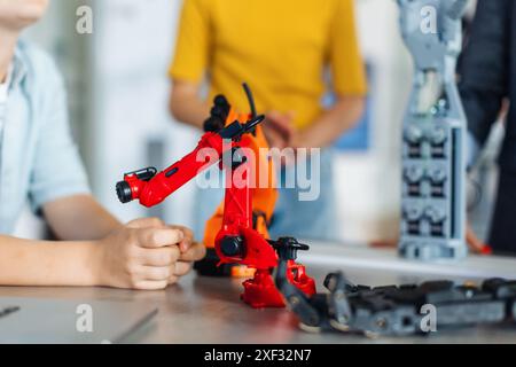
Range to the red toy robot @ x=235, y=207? Close to 109.3 centimeters.
